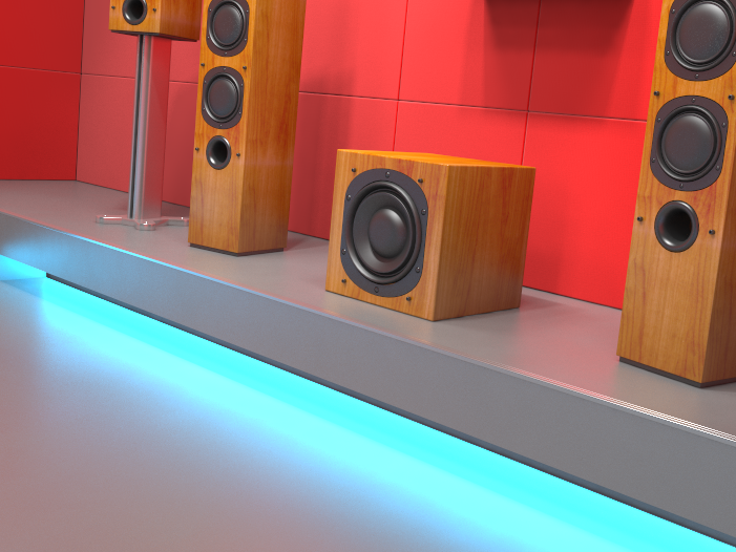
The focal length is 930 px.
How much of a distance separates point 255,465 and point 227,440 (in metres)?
0.14

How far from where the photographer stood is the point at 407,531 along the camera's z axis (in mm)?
1633

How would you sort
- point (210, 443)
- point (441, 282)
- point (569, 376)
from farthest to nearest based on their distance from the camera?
point (441, 282) → point (210, 443) → point (569, 376)

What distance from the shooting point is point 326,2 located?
3.16 m

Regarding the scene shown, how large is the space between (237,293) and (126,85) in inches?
81.2

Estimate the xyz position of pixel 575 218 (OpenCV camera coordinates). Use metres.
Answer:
(0.57, -0.16, 2.55)

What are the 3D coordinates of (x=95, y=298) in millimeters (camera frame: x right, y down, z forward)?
(-917, 75, 3145)

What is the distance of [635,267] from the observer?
187cm

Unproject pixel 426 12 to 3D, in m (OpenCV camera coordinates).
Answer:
(0.18, -0.82, 2.86)

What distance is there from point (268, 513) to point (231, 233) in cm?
123

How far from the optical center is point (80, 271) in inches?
112

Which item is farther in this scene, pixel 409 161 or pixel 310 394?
pixel 310 394

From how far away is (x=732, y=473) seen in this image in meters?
1.48

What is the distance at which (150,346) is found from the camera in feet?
8.62

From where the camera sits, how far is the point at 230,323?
7.73 ft

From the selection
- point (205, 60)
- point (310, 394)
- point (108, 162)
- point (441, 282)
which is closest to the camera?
point (441, 282)

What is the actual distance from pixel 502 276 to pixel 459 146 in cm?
65

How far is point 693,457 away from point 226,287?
1.25 m

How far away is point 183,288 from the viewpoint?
8.16 feet

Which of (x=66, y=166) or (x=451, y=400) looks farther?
(x=66, y=166)

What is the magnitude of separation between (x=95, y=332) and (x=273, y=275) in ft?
1.99

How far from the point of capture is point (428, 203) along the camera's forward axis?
2108mm

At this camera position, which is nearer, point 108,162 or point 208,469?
point 208,469
